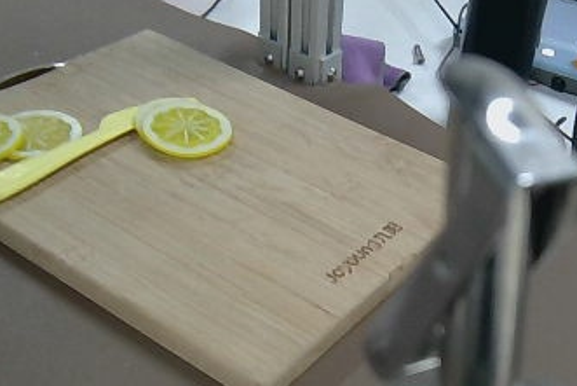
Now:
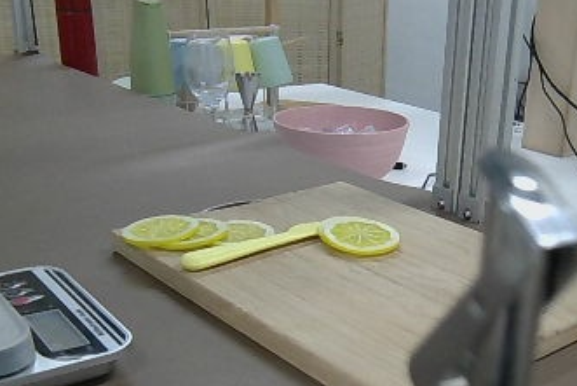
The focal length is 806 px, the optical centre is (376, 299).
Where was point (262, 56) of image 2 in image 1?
out of view
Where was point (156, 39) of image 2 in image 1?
out of view
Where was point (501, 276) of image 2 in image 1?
moved
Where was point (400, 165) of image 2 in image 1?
out of view
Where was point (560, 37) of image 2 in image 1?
out of view
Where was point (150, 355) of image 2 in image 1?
out of view
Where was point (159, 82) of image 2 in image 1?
out of view
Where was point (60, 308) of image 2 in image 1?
out of view
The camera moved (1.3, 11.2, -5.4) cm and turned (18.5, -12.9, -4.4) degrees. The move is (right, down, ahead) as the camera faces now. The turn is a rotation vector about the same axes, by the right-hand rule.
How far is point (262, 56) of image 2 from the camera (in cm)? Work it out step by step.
In image 1: out of view, so can't triangulate
Depth by eye ≈ 144.5 cm
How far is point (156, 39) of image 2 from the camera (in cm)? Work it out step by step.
In image 1: out of view, so can't triangulate
Depth by eye ≈ 131.5 cm
